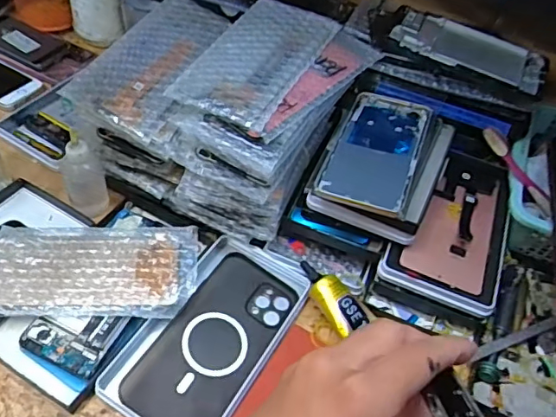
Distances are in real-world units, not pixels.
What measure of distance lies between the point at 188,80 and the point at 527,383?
1.222 feet

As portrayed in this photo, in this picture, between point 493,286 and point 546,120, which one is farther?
point 546,120

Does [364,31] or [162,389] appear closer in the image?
[162,389]

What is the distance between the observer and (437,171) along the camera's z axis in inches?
19.34

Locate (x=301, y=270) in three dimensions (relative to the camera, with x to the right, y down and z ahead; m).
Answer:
(0.021, 0.056, 0.478)

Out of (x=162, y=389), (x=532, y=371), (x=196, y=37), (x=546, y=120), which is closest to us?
(x=162, y=389)

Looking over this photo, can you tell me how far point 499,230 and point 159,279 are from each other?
311 millimetres

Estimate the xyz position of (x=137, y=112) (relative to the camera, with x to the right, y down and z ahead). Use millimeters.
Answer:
(-119, -81, 438)

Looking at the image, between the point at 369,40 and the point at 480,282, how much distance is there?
246 mm

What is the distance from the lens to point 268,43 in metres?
0.457

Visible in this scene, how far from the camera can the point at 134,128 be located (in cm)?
43.0

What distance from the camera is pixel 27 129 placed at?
560 millimetres

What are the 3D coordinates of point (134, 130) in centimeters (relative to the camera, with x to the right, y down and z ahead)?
(-11.9, -6.5, 43.0)

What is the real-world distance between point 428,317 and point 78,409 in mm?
300

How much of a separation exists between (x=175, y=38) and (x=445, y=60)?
0.823 feet

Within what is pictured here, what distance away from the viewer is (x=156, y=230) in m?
0.481

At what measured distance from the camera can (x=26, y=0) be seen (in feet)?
2.271

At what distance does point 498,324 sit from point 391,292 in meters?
0.094

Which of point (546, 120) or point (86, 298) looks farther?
point (546, 120)

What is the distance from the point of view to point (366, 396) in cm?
23.0

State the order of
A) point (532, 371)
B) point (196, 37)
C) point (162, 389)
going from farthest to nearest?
point (196, 37) → point (532, 371) → point (162, 389)

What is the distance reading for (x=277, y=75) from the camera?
43.6cm

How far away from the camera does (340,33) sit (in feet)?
1.630
